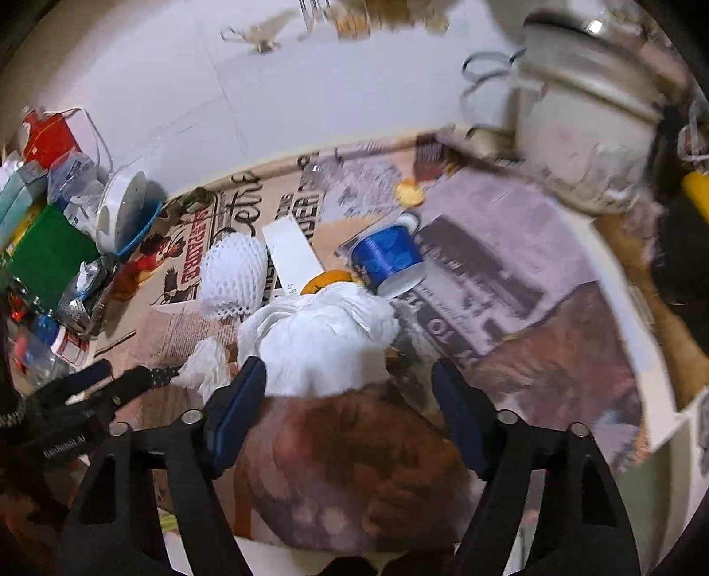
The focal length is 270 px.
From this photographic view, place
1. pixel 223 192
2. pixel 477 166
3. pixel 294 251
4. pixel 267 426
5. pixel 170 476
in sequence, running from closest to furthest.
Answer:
pixel 170 476 → pixel 267 426 → pixel 294 251 → pixel 477 166 → pixel 223 192

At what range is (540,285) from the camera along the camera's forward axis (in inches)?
9.50

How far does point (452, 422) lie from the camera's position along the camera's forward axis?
3.36 inches

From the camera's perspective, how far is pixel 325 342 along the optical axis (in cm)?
18.4

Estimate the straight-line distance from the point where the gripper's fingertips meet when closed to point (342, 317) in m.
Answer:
0.06

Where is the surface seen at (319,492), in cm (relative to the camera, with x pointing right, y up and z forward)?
(-2.2, -16.2, 17.7)

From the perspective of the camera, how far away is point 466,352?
222mm

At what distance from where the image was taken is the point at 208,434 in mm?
68

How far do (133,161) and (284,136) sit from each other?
1.179 ft

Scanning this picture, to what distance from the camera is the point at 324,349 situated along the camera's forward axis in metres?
0.18

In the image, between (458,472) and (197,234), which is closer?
(458,472)

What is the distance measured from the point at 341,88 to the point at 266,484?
54.3 cm

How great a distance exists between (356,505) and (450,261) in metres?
0.26

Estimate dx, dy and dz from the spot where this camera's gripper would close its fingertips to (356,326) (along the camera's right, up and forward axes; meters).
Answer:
(0.006, 0.013, 0.057)

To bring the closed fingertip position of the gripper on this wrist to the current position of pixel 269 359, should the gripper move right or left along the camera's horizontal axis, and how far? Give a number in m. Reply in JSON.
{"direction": "left", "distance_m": 0.056}

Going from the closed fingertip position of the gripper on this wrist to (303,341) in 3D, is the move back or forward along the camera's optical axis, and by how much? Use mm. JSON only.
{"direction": "forward", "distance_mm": 57}

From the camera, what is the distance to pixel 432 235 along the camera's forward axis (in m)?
0.32

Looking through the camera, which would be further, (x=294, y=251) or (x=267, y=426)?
(x=294, y=251)

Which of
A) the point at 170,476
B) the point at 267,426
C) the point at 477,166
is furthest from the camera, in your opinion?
the point at 477,166

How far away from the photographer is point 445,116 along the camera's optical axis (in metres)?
0.40

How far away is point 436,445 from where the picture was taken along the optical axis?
0.18 metres

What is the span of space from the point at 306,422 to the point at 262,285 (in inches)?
6.06

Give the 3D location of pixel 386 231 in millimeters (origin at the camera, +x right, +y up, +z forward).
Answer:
(37, 55, 241)

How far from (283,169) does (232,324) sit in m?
0.32

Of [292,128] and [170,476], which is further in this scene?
[292,128]

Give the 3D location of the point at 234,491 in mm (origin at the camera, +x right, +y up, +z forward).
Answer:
(-102, -181, 183)

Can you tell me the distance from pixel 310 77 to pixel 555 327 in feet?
1.61
